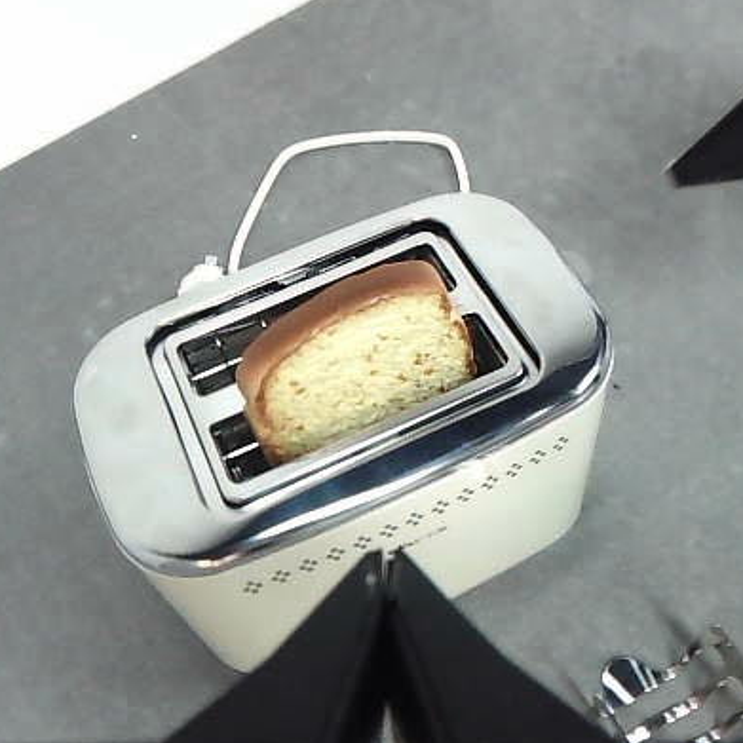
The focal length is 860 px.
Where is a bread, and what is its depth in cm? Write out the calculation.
Location: (377, 344)
Edge pixels: (246, 401), (453, 310)
Size in the image = √((453 - 246)² + (401 - 310)²) = 226 px
Actual size ≈ 10.0 cm
Depth = focal length × actual size / size in the image = 860 × 10.0 / 226 = 38.1 cm
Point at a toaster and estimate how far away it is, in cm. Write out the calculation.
Location: (470, 479)
Edge pixels: (162, 592), (539, 230)
Size in the image = √((539 - 162)² + (592 - 230)²) = 523 px
Actual size ≈ 25.1 cm
Depth = focal length × actual size / size in the image = 860 × 25.1 / 523 = 41.3 cm
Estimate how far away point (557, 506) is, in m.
0.473
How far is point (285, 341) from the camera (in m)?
0.370
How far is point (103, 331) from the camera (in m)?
0.665
